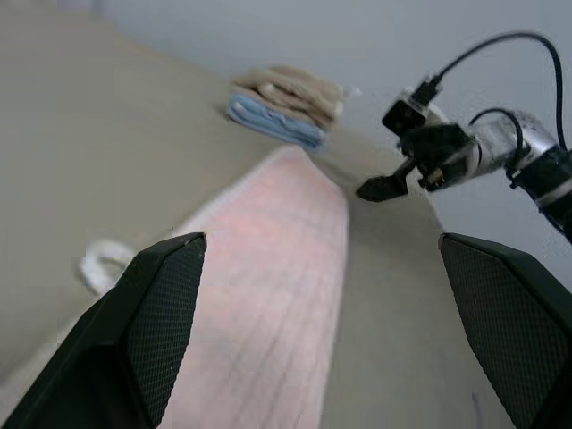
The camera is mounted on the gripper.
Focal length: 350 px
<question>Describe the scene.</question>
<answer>A pale pink cloth lies spread on a beige surface, with a white looped object beside it and folded blue and tan cloths stacked farther back. A black and silver robot arm with a cable reaches in from the right. Two dark, mesh-textured gripper fingers frame the bottom of the view.</answer>
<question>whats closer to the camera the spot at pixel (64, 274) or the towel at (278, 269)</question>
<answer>spot at pixel (64, 274)</answer>
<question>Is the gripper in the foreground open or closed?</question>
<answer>Open</answer>
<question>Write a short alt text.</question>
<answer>Wrist-camera view of a pink cloth on a beige surface, with folded cloths and another robot arm behind it.</answer>
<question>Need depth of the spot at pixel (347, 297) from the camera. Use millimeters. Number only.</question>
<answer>259</answer>
